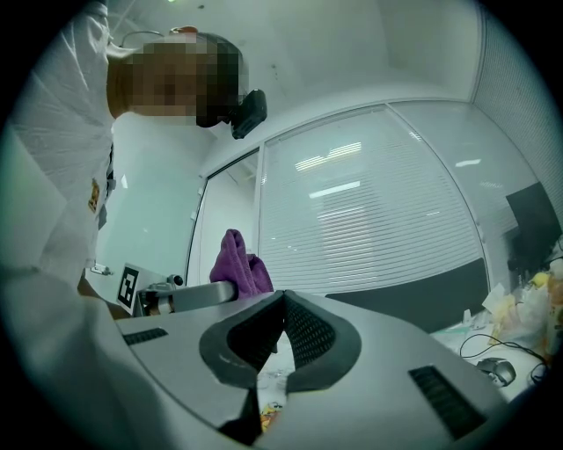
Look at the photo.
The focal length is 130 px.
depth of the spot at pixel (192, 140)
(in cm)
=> 163cm
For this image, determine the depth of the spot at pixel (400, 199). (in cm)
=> 55cm
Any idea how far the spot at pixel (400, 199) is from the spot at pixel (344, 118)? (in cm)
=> 95cm
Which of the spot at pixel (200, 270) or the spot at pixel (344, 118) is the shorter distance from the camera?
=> the spot at pixel (344, 118)
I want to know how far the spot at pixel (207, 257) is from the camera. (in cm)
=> 156cm
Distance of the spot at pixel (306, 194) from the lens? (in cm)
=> 82cm
